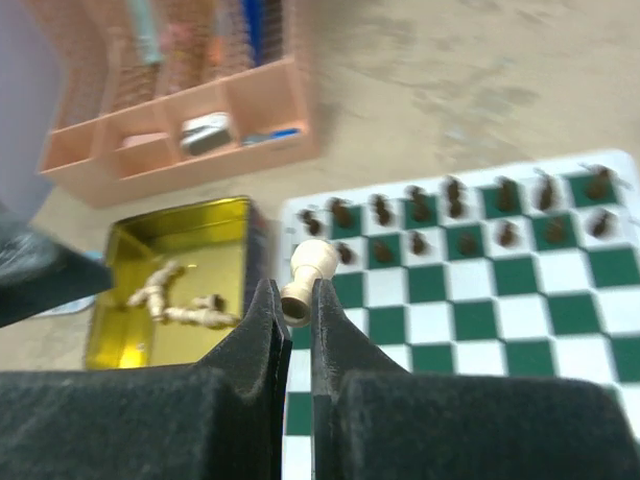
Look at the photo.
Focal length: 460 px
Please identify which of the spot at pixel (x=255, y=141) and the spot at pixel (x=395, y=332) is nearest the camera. The spot at pixel (x=395, y=332).
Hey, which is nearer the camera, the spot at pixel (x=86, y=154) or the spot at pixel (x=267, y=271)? The spot at pixel (x=267, y=271).
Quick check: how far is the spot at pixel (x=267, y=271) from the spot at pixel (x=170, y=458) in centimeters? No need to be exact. 44 cm.
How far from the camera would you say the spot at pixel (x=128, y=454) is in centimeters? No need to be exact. 3 cm.
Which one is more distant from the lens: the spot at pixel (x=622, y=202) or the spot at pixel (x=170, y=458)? The spot at pixel (x=622, y=202).
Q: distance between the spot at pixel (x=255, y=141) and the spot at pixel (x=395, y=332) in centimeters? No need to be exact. 27 cm.
